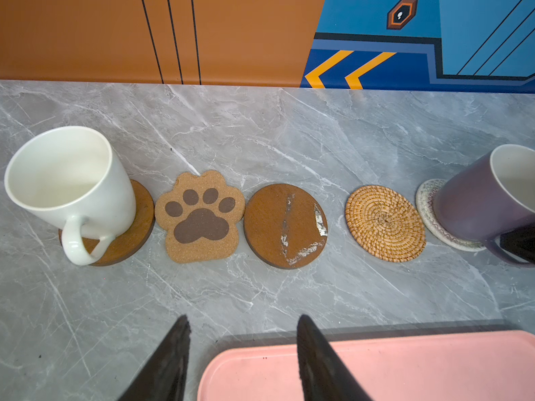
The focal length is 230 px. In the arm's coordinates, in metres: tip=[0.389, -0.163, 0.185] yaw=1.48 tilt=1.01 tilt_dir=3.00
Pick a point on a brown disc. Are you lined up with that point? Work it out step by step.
Brown disc: pixel (284, 220)
Where the gripper would land if lowered straight down: (227, 340)
Error right in the picture ≈ 0.070 m
Error up in the picture ≈ 0.125 m
Picture right, in the arm's axes = (cos(yaw), sin(yaw)) = (cos(1.48), sin(1.48)) = (0.091, 0.996)
Picture up, in the arm's axes = (-sin(yaw), cos(yaw)) = (-0.996, 0.091)
Move = error right × picture right + error up × picture up = 0.070 × (0.091, 0.996) + 0.125 × (-0.996, 0.091) = (-0.118, 0.081) m
New position = tip + move = (0.389, -0.163) + (-0.118, 0.081) = (0.271, -0.082) m
Length of the move = √((-0.118)² + 0.081²) = 0.143 m
Lined up (within 0.02 m)? 0.143 ≥ 0.02, so no
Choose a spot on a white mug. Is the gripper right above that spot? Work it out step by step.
White mug: pixel (66, 178)
Where the gripper would land if lowered straight down: (227, 340)
Error right in the picture ≈ -0.174 m
Error up in the picture ≈ 0.137 m
Picture right, in the arm's axes = (cos(yaw), sin(yaw)) = (cos(1.48), sin(1.48)) = (0.091, 0.996)
Picture up, in the arm's axes = (-sin(yaw), cos(yaw)) = (-0.996, 0.091)
Move = error right × picture right + error up × picture up = -0.174 × (0.091, 0.996) + 0.137 × (-0.996, 0.091) = (-0.152, -0.161) m
New position = tip + move = (0.389, -0.163) + (-0.152, -0.161) = (0.237, -0.324) m
Length of the move = √((-0.152)² + (-0.161)²) = 0.221 m
Lined up (within 0.02 m)? 0.221 ≥ 0.02, so no
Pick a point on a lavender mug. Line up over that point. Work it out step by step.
Lavender mug: pixel (514, 168)
Where the gripper would land if lowered straight down: (227, 340)
Error right in the picture ≈ 0.339 m
Error up in the picture ≈ 0.162 m
Picture right, in the arm's axes = (cos(yaw), sin(yaw)) = (cos(1.48), sin(1.48)) = (0.091, 0.996)
Picture up, in the arm's axes = (-sin(yaw), cos(yaw)) = (-0.996, 0.091)
Move = error right × picture right + error up × picture up = 0.339 × (0.091, 0.996) + 0.162 × (-0.996, 0.091) = (-0.131, 0.352) m
New position = tip + move = (0.389, -0.163) + (-0.131, 0.352) = (0.258, 0.189) m
Length of the move = √((-0.131)² + 0.352²) = 0.376 m
Lined up to begin with (within 0.02 m)? 0.376 ≥ 0.02, so no
